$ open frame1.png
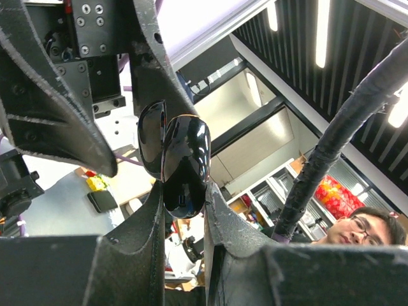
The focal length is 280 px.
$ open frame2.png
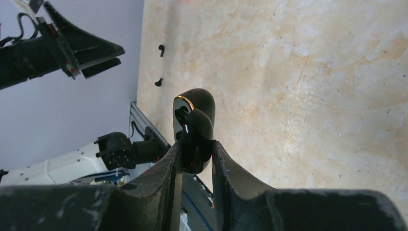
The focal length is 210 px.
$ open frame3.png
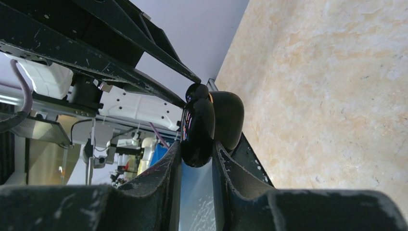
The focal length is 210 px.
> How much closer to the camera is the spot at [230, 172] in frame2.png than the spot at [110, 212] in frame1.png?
823 mm.
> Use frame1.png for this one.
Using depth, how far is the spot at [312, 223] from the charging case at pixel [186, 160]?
Approx. 3749 mm.
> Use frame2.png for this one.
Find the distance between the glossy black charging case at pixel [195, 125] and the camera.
Approx. 132 mm.
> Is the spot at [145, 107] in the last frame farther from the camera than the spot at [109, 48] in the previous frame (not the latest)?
Yes.
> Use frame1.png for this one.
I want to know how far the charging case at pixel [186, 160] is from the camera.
Approx. 120 mm.
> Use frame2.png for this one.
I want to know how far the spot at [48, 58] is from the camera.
Approx. 323 mm.
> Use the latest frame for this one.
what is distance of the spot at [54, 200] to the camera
Approx. 32 mm.
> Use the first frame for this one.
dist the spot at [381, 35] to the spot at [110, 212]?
Approx. 2903 mm.
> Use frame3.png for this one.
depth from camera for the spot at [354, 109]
Approx. 280 mm.
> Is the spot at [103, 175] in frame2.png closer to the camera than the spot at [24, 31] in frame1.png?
No.
